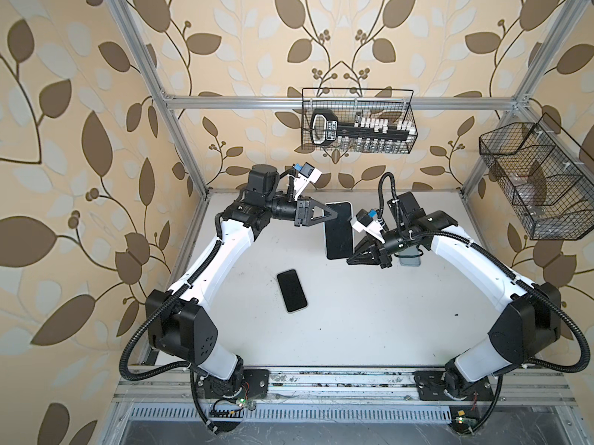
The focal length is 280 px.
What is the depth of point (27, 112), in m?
0.526
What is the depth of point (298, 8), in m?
0.745
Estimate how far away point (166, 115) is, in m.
0.958
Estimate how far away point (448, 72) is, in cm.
86.8
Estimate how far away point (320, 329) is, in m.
0.856
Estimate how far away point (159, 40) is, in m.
0.810
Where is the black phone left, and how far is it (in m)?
(292, 292), 0.920 m
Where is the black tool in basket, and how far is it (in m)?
(326, 128), 0.847 m
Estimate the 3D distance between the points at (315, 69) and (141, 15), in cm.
50.1
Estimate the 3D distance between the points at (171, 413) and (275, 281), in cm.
44.2
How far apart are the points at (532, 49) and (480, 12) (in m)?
0.212
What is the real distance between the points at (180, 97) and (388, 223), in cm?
80.1
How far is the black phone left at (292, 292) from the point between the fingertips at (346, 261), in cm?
29.1
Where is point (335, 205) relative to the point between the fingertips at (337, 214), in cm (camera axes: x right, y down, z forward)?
-0.5, -2.4, 0.1
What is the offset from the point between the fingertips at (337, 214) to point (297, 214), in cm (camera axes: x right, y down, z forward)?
-9.3, -0.1, -4.8
